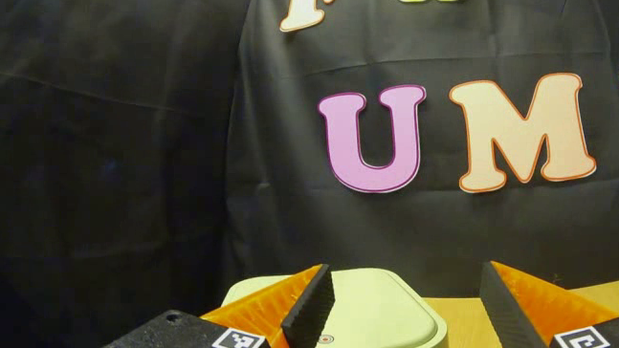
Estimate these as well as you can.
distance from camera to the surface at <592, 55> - 42.6 centimetres
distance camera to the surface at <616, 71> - 38.9 centimetres
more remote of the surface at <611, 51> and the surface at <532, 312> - the surface at <611, 51>
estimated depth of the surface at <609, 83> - 40.8 centimetres
